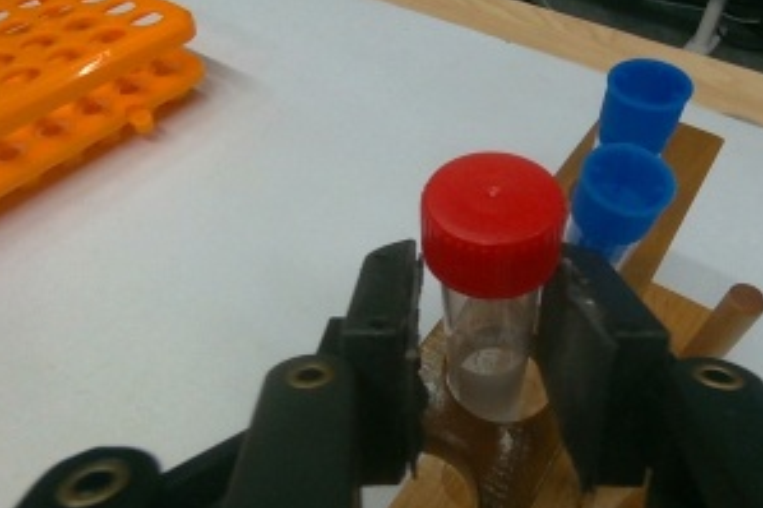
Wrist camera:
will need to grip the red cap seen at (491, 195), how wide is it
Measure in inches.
~0.7 in
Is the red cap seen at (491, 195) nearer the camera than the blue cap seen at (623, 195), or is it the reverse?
the red cap
